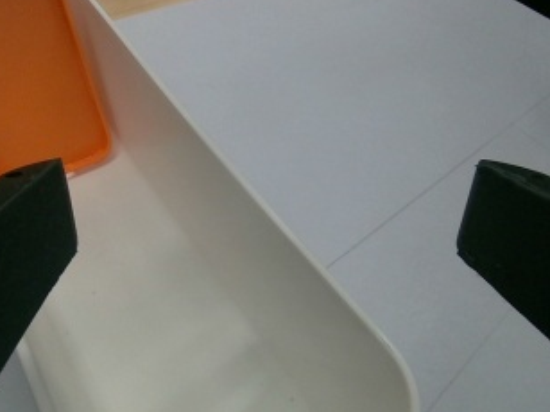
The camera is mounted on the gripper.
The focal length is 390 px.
Q: does the orange case @ column 6, row 72 exceed 100 mm in distance from the camera
A: Yep.
Q: For this image, determine the depth of point column 326, row 129.
A: About 326 mm.
Q: Point column 154, row 122: less than 380 mm from camera?
A: Yep.
Q: How far away from the viewer does point column 464, row 386 sit?
A: About 228 mm.
